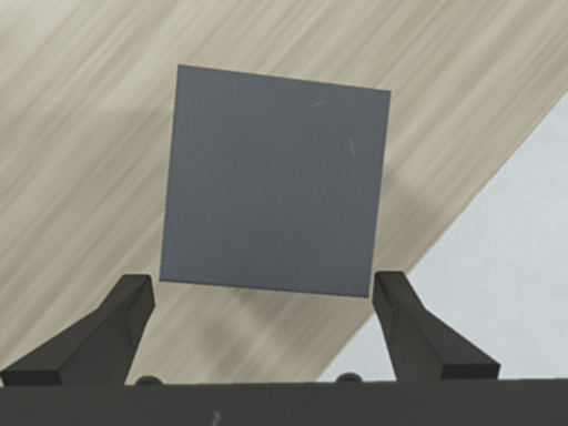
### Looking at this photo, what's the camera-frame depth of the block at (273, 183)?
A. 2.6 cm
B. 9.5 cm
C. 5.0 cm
B

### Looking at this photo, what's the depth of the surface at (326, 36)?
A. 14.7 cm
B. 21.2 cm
A

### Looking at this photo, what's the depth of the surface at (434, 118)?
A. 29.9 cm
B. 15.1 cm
B

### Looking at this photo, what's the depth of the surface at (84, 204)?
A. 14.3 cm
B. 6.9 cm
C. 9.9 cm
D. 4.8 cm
A

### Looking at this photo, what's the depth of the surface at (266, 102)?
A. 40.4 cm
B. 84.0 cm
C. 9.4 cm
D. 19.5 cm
C

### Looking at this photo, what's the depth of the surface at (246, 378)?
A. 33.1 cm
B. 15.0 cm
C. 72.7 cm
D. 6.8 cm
B

